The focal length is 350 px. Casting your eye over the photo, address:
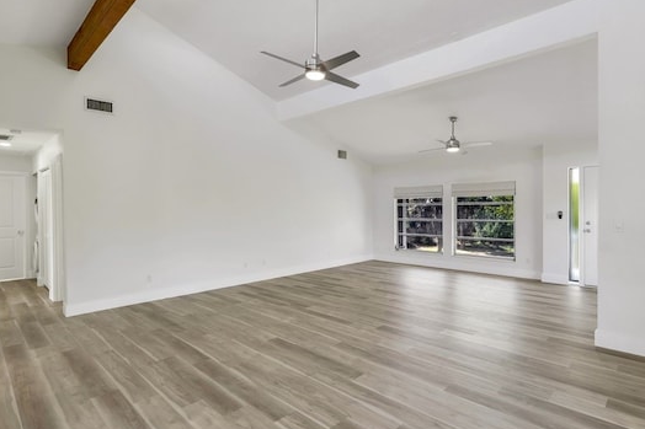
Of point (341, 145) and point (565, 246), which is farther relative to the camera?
point (341, 145)

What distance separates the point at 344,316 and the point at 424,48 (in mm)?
3670

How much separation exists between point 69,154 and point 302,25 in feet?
11.7

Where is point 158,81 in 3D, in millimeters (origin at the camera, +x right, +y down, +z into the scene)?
(-2533, -2074, 5715)

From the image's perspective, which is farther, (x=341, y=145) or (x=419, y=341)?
(x=341, y=145)

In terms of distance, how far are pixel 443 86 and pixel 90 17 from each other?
456 cm

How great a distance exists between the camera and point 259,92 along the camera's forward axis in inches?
274

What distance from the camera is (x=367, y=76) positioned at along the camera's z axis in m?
5.38

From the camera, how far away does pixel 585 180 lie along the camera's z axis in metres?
5.87

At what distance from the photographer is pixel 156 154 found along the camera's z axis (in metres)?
5.69

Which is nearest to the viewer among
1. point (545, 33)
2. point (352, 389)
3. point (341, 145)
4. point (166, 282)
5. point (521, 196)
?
point (352, 389)

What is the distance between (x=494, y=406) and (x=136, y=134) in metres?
5.66

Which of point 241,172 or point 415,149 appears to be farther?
point 415,149

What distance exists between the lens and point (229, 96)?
6.54m

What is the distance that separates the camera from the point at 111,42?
529 cm

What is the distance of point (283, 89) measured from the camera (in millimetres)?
6692

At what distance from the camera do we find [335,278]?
7119 millimetres

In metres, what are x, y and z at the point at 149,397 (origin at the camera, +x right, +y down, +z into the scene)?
(-1.26, 1.35, 2.70)

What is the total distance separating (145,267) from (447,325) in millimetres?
4433

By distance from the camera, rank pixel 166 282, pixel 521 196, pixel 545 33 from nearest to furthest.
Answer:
1. pixel 545 33
2. pixel 166 282
3. pixel 521 196

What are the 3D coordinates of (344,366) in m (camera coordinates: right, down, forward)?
(0.20, 1.33, 3.07)

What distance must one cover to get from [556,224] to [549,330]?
127 inches

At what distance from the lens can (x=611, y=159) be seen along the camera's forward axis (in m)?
3.14
